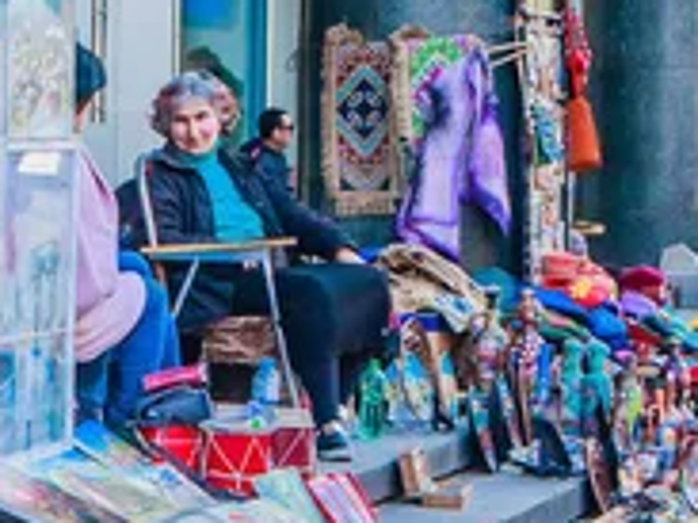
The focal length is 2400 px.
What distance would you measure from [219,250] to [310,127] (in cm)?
292

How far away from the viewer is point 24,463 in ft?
20.9

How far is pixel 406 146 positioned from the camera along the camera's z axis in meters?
10.5

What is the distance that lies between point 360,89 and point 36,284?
4479mm

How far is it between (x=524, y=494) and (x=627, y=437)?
747 millimetres

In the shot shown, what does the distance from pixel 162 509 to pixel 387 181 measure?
14.2 ft

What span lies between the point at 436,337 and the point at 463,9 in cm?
218

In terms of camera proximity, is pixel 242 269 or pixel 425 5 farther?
pixel 425 5

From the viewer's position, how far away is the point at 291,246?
891 centimetres

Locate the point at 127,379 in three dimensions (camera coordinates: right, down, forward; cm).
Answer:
(-69, 37, 751)

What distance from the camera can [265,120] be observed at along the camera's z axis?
42.0 ft

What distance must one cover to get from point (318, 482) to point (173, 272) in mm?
1218

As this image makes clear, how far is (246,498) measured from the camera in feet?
23.6

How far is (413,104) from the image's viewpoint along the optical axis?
34.7 ft

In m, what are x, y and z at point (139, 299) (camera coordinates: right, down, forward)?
(-0.65, 0.12, 7.41)

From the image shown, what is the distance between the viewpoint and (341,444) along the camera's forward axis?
26.3 feet

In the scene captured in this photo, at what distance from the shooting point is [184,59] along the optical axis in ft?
53.8

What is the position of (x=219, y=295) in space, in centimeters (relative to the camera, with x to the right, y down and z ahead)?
(-45, 12, 828)

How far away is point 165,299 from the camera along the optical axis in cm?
776
